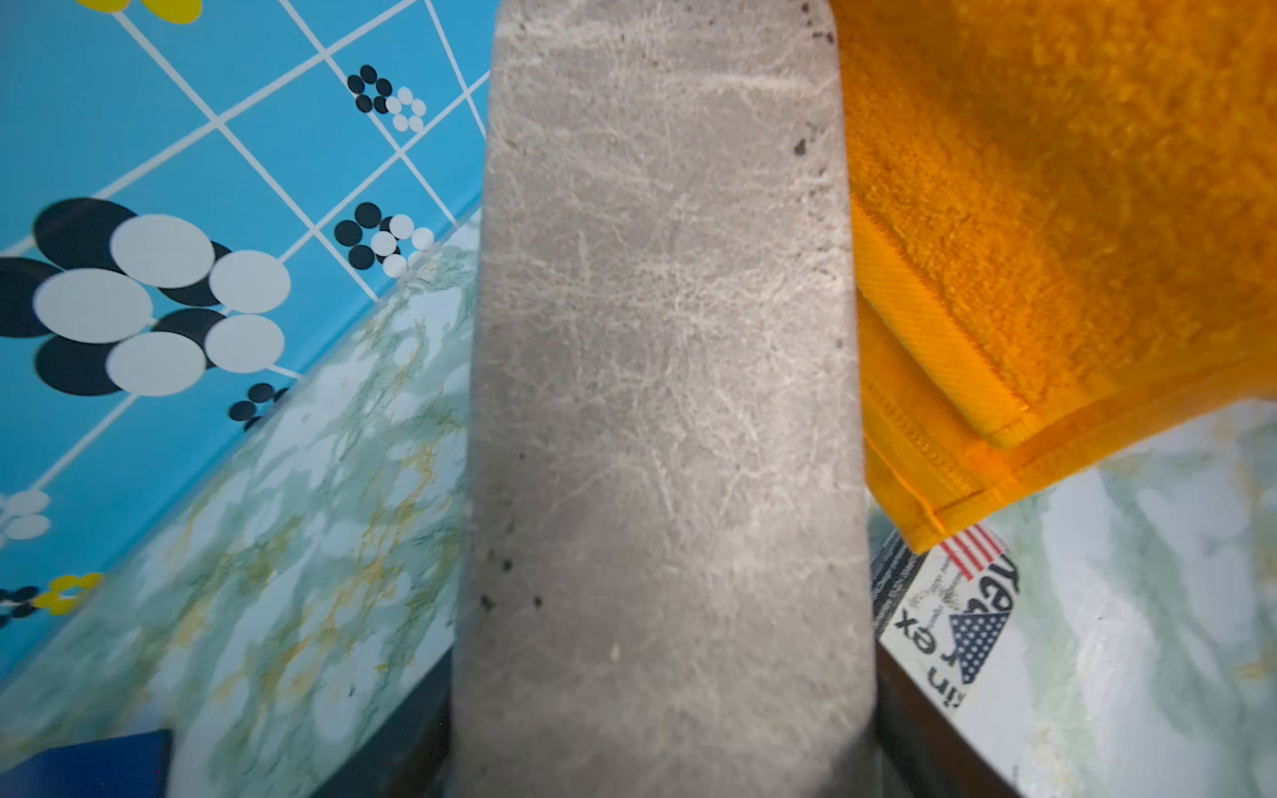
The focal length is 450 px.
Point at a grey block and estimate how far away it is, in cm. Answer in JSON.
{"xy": [667, 641], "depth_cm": 6.7}
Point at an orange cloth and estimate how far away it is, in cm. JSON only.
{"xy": [1061, 145], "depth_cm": 8.0}
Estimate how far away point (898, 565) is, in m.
0.237
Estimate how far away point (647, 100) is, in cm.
7.8
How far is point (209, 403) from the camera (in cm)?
42.8
